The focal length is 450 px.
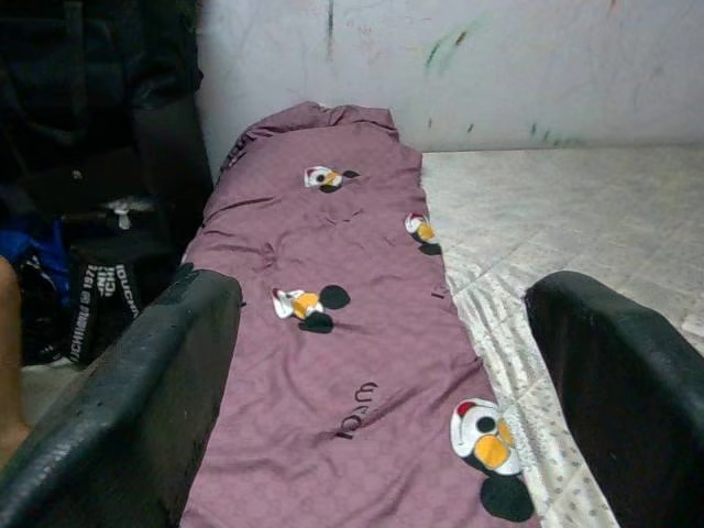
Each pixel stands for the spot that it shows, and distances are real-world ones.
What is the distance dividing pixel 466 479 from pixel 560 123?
1115 mm

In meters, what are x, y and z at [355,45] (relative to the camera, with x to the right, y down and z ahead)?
(0.006, -0.563, 1.156)

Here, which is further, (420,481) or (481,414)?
(481,414)

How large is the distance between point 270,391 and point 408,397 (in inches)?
6.67

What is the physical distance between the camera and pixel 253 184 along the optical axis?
995mm

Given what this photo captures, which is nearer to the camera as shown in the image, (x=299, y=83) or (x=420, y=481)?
(x=420, y=481)

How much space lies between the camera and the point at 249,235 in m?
0.85

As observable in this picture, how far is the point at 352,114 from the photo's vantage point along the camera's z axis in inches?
47.01

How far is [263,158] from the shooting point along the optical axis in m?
1.07

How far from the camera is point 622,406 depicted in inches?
2.79

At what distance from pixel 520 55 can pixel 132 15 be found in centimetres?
92.1

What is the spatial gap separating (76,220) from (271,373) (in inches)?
29.31

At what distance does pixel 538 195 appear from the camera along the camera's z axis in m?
1.01

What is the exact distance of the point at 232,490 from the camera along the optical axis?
0.44m

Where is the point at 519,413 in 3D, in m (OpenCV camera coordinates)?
(0.198, 0.181, 0.529)

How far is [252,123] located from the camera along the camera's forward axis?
1259 millimetres

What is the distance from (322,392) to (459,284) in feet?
1.05

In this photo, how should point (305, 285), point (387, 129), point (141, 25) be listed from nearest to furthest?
point (305, 285) → point (141, 25) → point (387, 129)

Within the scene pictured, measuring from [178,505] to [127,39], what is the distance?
970 mm

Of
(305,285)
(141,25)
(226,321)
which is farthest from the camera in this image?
(141,25)

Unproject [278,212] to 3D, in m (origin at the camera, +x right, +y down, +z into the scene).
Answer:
(-0.154, -0.099, 0.915)

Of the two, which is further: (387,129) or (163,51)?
(387,129)

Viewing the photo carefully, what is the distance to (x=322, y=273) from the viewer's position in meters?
0.74
